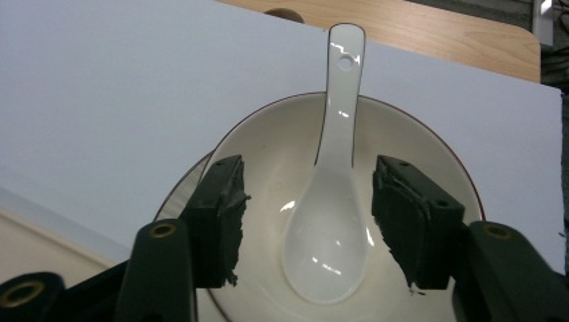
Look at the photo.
**Question:** In terms of distance to the camera, which is greater: the spot at pixel (568, 177) or the cream bowl at pixel (269, 142)?
**Answer:** the spot at pixel (568, 177)

**Question:** So how far away from us is the white ceramic spoon at pixel (332, 201) in this picture?
**Answer:** approx. 15.4 cm

**Question:** Quick one: depth of the spot at pixel (299, 266)?
**Answer:** approx. 15.9 cm

**Question:** Compared with the spot at pixel (184, 50), is the spot at pixel (387, 152) farther from the camera? Return a boolean.
**Answer:** false

**Question:** the depth at the spot at pixel (256, 256)?
**Answer:** approx. 16.0 cm

